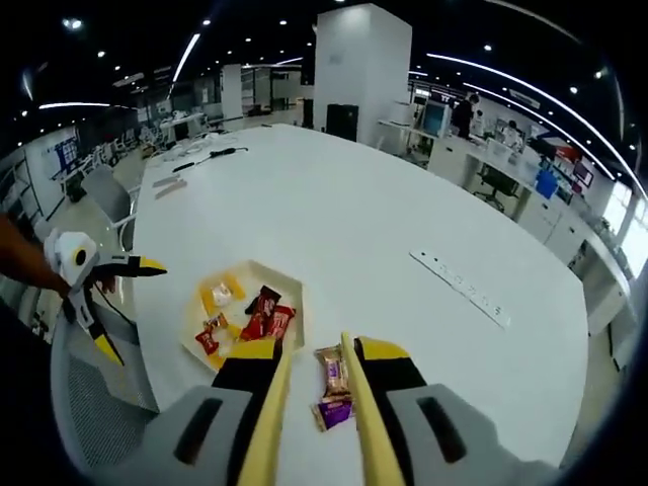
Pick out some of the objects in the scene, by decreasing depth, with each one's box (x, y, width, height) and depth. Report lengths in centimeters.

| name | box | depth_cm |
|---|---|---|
| black speaker box | [326, 104, 32, 38] | 242.9 |
| white power strip | [410, 250, 100, 79] | 44.9 |
| white hexagonal tray | [180, 260, 126, 111] | 38.0 |
| yellow candy wrapper | [199, 272, 46, 46] | 32.2 |
| red candy wrapper | [240, 286, 40, 54] | 32.2 |
| red candy wrapper | [265, 306, 31, 34] | 29.8 |
| red candy wrapper | [195, 330, 24, 25] | 27.0 |
| brown candy wrapper | [315, 345, 35, 58] | 23.6 |
| purple candy wrapper | [312, 400, 41, 31] | 21.1 |

